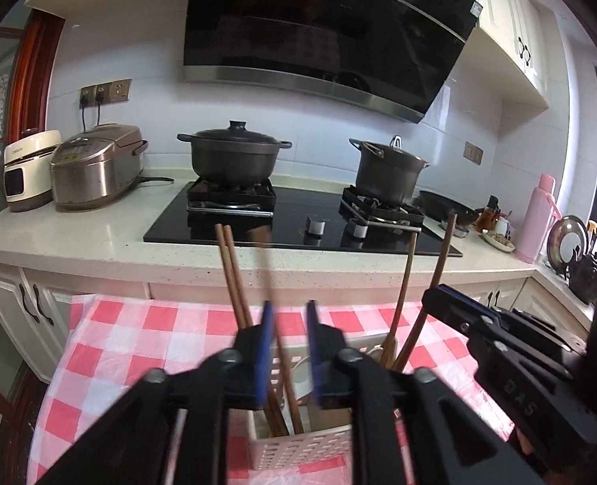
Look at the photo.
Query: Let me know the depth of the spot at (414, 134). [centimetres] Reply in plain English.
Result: The spot at (414, 134) appears at a camera distance of 96.0 cm.
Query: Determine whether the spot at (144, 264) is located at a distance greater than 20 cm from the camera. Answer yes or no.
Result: Yes
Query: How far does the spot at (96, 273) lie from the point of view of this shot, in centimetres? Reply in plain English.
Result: The spot at (96, 273) lies at roughly 32.6 cm from the camera.
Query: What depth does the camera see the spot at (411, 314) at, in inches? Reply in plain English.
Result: Measured from the camera, the spot at (411, 314) is 19.3 in away.
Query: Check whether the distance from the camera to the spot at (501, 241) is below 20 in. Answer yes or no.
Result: No
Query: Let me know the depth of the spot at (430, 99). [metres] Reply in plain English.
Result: Looking through the camera, the spot at (430, 99) is about 0.741 m away.
